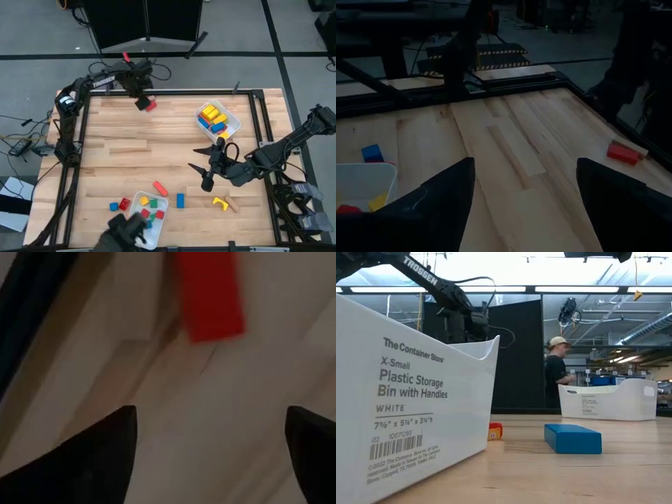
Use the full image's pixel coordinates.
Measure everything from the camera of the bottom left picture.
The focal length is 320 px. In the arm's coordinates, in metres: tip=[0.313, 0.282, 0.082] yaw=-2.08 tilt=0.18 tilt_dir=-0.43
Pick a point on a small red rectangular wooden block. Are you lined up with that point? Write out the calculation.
Small red rectangular wooden block: pixel (207, 278)
Where the gripper would land: (205, 377)
Error right in the image ≈ 0.000 m
Error up in the image ≈ 0.055 m
Image right, in the arm's axes = (cos(yaw), sin(yaw)) = (cos(-2.08), sin(-2.08)) = (-0.487, -0.873)
Image up, in the arm's axes = (-sin(yaw), cos(yaw)) = (0.873, -0.487)
Move = error right * image right + error up * image up = 0.000 * (-0.487, -0.873) + 0.055 * (0.873, -0.487) = (0.048, -0.027) m
New position = tip + move = (0.313, 0.282) + (0.048, -0.027) = (0.361, 0.255) m
Length of the move = sqrt(0.048^2 + (-0.027)^2) = 0.055 m
Lined up (within 0.02 m)? 0.055 >= 0.02, so no
